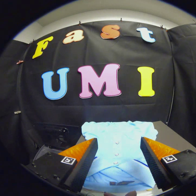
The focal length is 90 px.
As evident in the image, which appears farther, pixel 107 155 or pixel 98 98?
pixel 98 98

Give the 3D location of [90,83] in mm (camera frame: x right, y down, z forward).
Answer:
(-60, -136, 728)

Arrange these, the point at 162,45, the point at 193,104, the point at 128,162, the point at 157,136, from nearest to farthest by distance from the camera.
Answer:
the point at 128,162 → the point at 157,136 → the point at 193,104 → the point at 162,45

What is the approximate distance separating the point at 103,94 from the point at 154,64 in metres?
0.560

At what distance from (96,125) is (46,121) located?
76.4cm

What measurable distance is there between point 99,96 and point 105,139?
1.655ft

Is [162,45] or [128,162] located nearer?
[128,162]

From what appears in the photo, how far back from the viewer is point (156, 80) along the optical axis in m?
0.641

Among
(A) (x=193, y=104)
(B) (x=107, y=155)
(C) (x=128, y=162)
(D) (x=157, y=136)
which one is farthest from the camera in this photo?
(A) (x=193, y=104)

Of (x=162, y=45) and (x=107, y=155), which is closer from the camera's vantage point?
(x=107, y=155)

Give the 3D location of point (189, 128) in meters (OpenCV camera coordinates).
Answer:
(0.729, 0.297, 0.393)

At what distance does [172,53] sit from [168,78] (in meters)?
0.368

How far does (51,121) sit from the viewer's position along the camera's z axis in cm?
81.7

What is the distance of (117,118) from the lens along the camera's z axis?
2.382 feet

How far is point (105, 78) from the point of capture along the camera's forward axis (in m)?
0.707

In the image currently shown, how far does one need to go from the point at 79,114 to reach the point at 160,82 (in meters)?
0.792

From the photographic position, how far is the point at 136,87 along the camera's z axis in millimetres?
676

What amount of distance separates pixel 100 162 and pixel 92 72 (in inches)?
27.53

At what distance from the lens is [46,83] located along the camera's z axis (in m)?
0.775

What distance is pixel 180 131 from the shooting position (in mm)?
477

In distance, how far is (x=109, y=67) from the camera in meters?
0.693

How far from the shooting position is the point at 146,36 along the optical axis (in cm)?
61.8

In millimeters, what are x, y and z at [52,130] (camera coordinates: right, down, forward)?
(-279, 206, 443)
